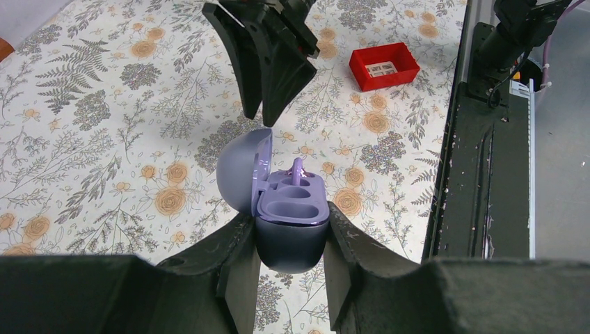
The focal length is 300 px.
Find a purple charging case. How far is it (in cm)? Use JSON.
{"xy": [281, 196], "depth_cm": 11.7}
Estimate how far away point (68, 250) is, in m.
0.36
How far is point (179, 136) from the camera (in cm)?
44.0
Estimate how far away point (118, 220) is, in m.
0.38
